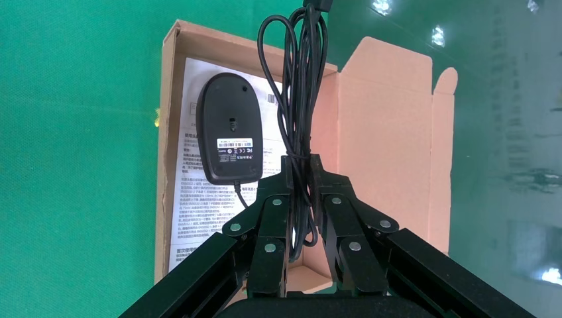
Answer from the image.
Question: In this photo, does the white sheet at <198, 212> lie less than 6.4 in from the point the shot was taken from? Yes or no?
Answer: no

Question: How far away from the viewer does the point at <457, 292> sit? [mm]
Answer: 74 mm

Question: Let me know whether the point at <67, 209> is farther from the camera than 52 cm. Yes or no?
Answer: no

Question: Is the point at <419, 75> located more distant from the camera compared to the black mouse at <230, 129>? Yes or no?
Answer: yes

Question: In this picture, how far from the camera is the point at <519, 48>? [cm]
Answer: 64.1 cm

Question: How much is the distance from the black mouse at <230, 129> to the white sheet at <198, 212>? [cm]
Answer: 8.7 cm

